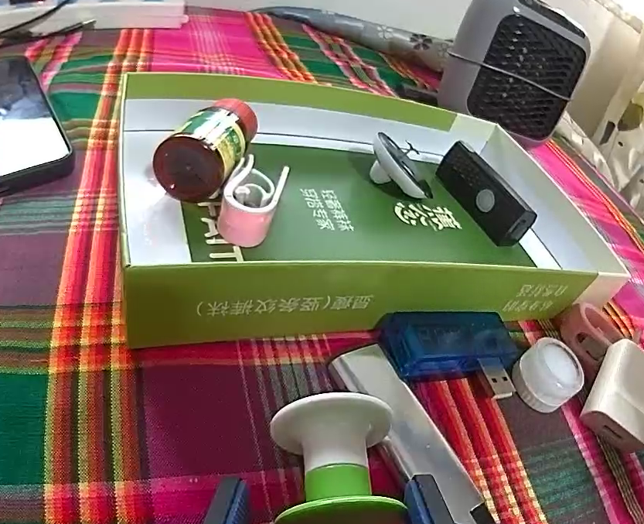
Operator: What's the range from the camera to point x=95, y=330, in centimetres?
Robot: 14.1 centimetres
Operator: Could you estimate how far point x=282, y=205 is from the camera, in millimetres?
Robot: 215 millimetres
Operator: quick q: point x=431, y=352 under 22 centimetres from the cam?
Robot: Yep
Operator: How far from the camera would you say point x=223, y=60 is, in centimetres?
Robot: 34.8 centimetres
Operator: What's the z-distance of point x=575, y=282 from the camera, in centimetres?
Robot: 19.6 centimetres
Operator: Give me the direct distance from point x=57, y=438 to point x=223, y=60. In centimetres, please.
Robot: 31.4 centimetres
